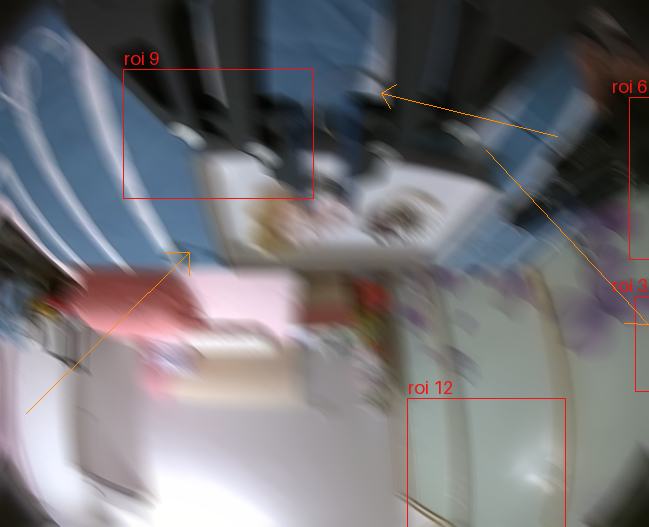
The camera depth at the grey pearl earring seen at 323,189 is 0.12m.
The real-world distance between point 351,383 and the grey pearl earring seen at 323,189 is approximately 2.26m.
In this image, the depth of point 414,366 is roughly 1.79m.
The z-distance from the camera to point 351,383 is 2.07m.
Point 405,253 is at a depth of 0.40m.
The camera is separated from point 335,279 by 2.15m.
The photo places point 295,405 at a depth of 1.91m.
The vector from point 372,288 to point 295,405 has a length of 1.21m.
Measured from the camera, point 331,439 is 1.80m away.
